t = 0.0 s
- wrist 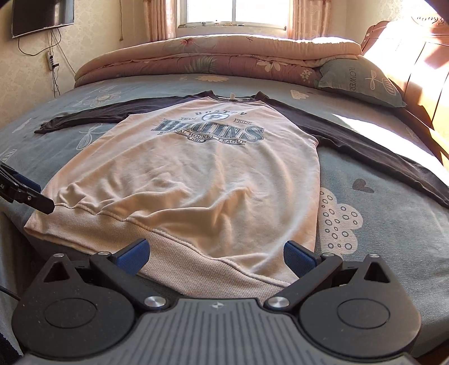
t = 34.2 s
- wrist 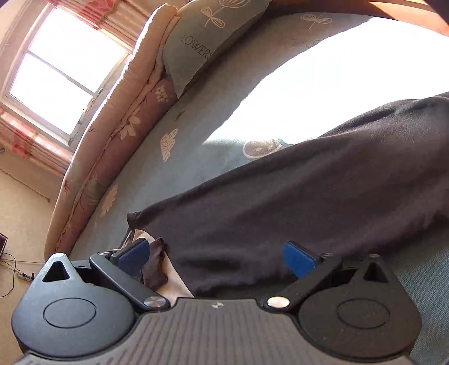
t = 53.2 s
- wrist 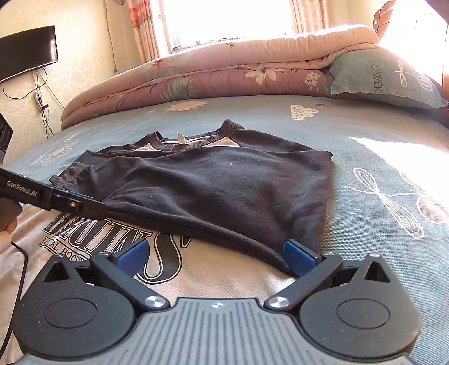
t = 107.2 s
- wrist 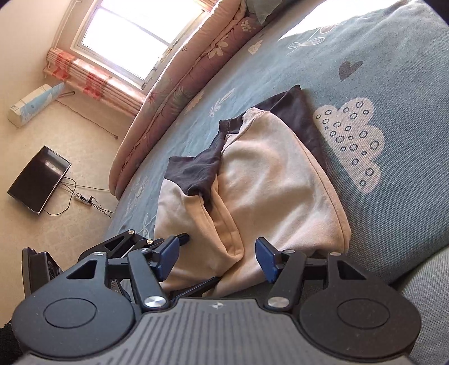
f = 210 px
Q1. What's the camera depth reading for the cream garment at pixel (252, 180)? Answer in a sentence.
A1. In this image, the depth of the cream garment at pixel (252, 180) is roughly 0.233 m.

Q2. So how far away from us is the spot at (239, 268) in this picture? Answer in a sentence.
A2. Seen from the camera, the spot at (239, 268) lies at a depth of 0.193 m.

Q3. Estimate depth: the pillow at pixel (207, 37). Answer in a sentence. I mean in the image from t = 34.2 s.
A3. By my estimate, the pillow at pixel (207, 37) is 0.472 m from the camera.

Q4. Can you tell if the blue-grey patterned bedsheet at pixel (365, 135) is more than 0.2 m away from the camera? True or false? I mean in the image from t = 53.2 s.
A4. true

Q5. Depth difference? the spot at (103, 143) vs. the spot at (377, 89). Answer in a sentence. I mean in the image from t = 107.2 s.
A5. The spot at (103, 143) is more remote from the camera than the spot at (377, 89) by 2.263 m.

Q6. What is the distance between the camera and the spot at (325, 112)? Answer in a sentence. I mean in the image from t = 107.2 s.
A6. By my estimate, the spot at (325, 112) is 0.205 m from the camera.

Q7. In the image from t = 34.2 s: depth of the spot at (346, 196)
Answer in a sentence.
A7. The distance between the camera and the spot at (346, 196) comes out to 0.151 m.

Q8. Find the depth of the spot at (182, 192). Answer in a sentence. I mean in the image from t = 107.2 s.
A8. The range from the camera to the spot at (182, 192) is 0.255 m.

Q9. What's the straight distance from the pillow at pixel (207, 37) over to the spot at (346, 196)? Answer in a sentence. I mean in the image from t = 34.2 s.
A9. The direct distance between the pillow at pixel (207, 37) and the spot at (346, 196) works out to 0.566 m.

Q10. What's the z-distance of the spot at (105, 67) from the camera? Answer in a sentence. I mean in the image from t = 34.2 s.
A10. Relative to the camera, the spot at (105, 67) sits at a depth of 1.784 m.

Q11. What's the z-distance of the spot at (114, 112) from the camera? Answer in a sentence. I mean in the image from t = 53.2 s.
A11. The spot at (114, 112) sits 0.946 m from the camera.

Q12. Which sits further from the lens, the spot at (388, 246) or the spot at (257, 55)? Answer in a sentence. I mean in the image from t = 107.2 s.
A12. Comparing the spot at (388, 246) and the spot at (257, 55), the more distant object is the spot at (257, 55).

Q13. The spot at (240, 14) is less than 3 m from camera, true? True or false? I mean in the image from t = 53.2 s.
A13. true

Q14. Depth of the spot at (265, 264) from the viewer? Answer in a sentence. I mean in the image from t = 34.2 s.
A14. Relative to the camera, the spot at (265, 264) sits at a depth of 0.176 m.

